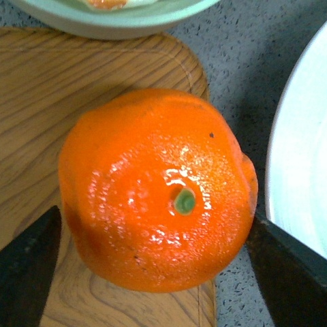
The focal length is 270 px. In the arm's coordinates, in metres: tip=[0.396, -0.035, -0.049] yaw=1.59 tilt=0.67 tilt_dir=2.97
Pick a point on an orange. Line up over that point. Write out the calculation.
Orange: pixel (155, 187)
Where the gripper would land: (151, 216)
Gap right in the picture ≈ -0.006 m
Gap up in the picture ≈ 0.009 m
Picture right, in the arm's axes = (cos(yaw), sin(yaw)) = (cos(1.59), sin(1.59)) = (-0.019, 1.000)
Picture up, in the arm's axes = (-sin(yaw), cos(yaw)) = (-1.000, -0.019)
Move = gap right × picture right + gap up × picture up = -0.006 × (-0.019, 1.000) + 0.009 × (-1.000, -0.019) = (-0.009, -0.006) m
Goal = tip + move = (0.396, -0.035) + (-0.009, -0.006) = (0.387, -0.041) m
Length of the move = √((-0.009)² + (-0.006)²) = 0.011 m
Already lined up (within 0.02 m)? 0.011 < 0.02, so yes
